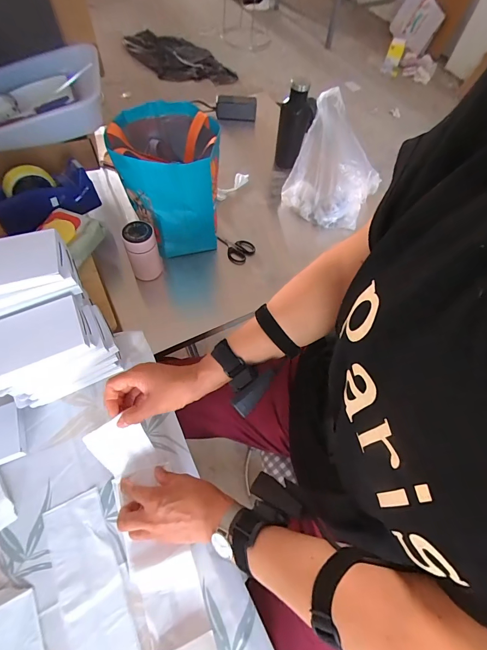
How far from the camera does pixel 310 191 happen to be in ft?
2.83

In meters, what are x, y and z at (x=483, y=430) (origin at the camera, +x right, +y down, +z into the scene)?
(0.133, 0.058, 0.185)

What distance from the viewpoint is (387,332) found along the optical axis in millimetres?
248

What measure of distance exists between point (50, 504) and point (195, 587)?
0.24m

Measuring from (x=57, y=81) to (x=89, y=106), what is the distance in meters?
0.22

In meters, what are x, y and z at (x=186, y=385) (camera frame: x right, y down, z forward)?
(-0.074, 0.077, 0.428)

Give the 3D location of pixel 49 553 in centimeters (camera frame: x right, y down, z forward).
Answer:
(-26.7, 31.3, 46.1)

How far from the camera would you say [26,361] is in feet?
1.45

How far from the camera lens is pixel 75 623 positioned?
0.43 m

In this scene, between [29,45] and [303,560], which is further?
[29,45]

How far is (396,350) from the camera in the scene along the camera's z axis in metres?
0.24

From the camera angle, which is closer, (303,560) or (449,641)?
(449,641)

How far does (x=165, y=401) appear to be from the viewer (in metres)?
0.42

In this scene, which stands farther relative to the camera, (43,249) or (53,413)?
(53,413)

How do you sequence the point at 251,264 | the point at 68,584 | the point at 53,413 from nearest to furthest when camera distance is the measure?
the point at 68,584 → the point at 53,413 → the point at 251,264

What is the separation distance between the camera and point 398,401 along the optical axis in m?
0.24

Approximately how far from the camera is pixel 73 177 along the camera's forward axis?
0.70 metres

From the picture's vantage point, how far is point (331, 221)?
0.86 metres

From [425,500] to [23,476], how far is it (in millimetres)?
547

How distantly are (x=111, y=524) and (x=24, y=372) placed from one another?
249 millimetres

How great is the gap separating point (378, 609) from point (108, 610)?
1.162 feet

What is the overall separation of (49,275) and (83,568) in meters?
0.41

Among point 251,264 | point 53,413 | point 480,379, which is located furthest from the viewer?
point 251,264
